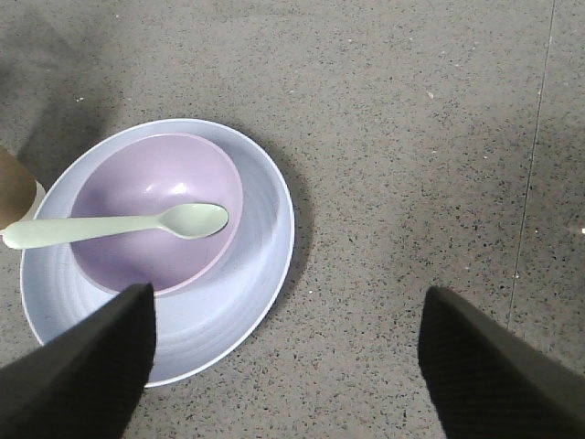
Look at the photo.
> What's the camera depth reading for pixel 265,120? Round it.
Along the camera's viewing axis, pixel 265,120 is 0.44 m out.
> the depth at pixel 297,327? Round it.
The distance between the lens and pixel 297,327 is 0.34 m.
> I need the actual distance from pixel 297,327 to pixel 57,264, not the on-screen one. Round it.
Between pixel 297,327 and pixel 57,264, the distance is 0.21 m.
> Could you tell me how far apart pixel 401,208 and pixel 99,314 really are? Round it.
Straight-line distance, pixel 401,208 to pixel 99,314: 0.31 m.
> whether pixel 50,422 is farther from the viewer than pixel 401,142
no
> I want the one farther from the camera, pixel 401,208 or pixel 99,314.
Of pixel 401,208 and pixel 99,314, the one sitting further away is pixel 401,208.
